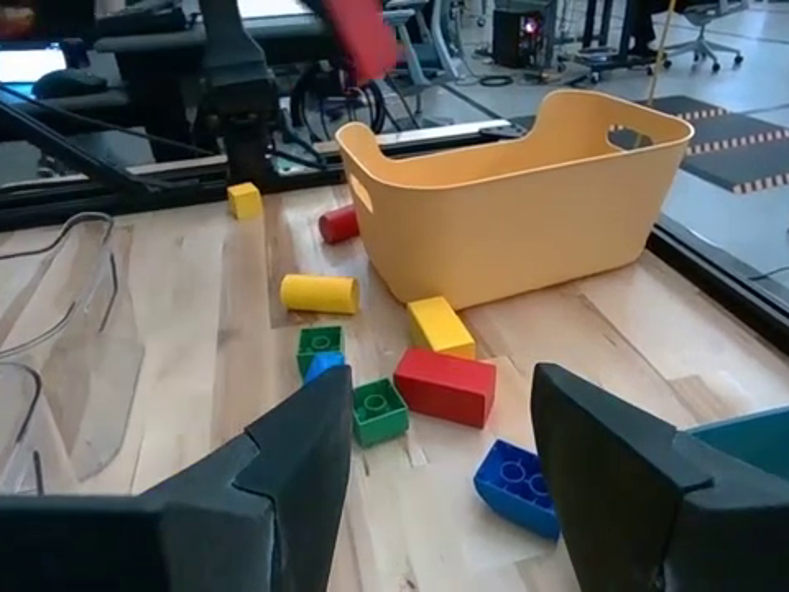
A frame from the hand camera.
Query: Which side of the green block near <380, 410> needs a block so the blue block near <508, 479> can't slide sideways into it, right or left, from the camera's view?
Result: Right.
Query: After turning the image 90 degrees clockwise, is the blue block near <508, 479> below or above the green block near <380, 410>?
Result: Below.
Query: If objects were handed over in order from the top of the image to the bottom, which of the red block near <446, 385> or the blue block near <508, 479> would be handed over last?
Result: The blue block.
